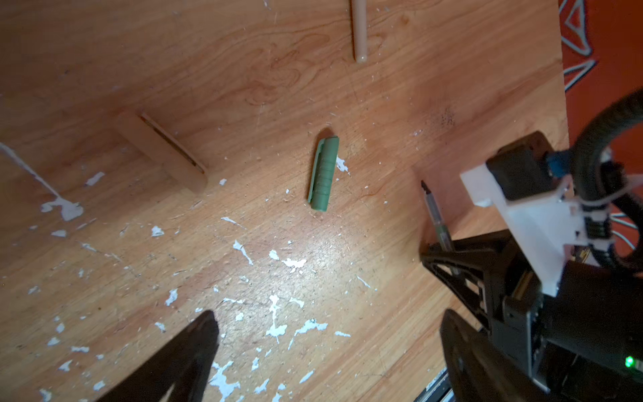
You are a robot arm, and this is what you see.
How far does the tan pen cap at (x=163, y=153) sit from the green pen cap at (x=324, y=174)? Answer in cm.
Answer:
About 10.9cm.
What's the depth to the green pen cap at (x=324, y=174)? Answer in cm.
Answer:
The camera is 18.1cm from the green pen cap at (x=324, y=174).
